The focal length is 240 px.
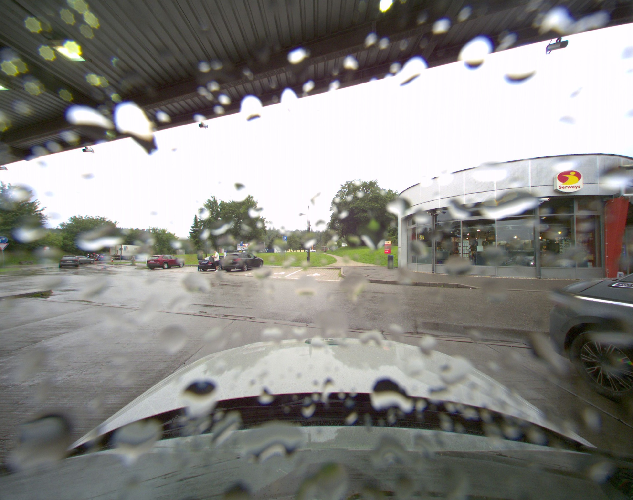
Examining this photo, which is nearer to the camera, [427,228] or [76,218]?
[427,228]

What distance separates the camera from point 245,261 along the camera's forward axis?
20596 millimetres

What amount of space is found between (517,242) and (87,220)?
84394 mm

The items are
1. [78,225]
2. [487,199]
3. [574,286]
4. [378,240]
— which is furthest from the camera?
[78,225]

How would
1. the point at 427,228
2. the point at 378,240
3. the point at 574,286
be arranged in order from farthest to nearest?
the point at 378,240 > the point at 427,228 > the point at 574,286

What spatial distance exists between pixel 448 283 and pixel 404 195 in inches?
329

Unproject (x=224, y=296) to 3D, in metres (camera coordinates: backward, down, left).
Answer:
(-8.42, 1.67, 3.42)

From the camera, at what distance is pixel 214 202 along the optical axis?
54.8 meters

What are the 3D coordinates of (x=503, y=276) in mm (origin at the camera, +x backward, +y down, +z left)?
(-11432, 1338, -8807)

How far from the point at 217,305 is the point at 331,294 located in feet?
12.0

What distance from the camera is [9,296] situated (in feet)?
26.2

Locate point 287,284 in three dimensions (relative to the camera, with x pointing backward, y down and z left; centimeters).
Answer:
(-1131, 169, 162)

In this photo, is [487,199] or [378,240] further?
[378,240]

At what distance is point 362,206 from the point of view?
41.1m

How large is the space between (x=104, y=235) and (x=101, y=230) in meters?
2.77

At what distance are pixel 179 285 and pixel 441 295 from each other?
438 inches

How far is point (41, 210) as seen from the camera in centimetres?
4164

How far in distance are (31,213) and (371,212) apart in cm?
5813

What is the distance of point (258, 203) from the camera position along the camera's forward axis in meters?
55.9

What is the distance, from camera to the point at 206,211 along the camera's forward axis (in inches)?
2180

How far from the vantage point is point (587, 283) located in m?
2.61

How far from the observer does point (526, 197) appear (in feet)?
35.7

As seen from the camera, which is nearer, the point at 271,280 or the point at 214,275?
the point at 271,280
